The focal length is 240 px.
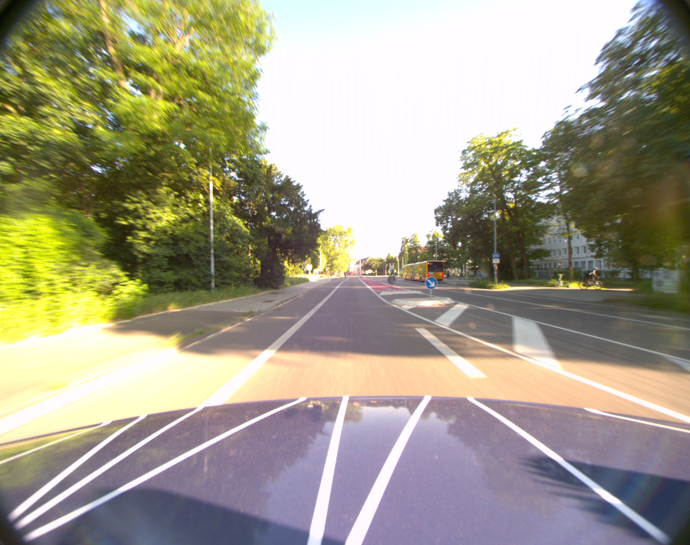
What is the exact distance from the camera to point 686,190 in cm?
829

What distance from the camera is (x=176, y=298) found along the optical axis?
34.4ft

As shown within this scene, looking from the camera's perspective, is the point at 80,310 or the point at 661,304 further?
the point at 661,304

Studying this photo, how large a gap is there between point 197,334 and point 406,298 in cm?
1111

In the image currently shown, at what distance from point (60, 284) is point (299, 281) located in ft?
95.6

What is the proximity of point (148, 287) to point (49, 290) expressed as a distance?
14.6 ft

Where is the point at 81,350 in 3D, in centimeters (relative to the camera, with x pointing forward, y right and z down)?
(531, -580, 164)

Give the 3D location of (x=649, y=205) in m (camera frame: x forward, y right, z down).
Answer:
(8.45, 10.57, -2.43)

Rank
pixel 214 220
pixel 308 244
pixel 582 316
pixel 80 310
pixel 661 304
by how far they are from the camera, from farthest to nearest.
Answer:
pixel 308 244 → pixel 214 220 → pixel 661 304 → pixel 582 316 → pixel 80 310

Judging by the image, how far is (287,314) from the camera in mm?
10329

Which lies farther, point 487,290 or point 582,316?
point 487,290

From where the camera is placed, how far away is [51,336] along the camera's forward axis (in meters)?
5.84

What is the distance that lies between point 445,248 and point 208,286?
69292 millimetres

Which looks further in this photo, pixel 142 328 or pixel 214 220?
pixel 214 220

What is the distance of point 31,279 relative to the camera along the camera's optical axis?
676 centimetres

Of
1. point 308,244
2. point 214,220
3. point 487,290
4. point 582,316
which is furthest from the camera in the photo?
point 487,290

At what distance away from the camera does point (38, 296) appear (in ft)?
23.6

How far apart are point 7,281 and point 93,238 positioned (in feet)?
7.96

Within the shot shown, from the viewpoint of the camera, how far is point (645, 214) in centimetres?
1028

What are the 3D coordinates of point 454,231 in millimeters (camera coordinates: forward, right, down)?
(29644, 13219, -5358)

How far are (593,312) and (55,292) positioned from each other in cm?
1874

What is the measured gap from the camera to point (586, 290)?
1890cm

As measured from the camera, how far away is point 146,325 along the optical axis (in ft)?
25.3
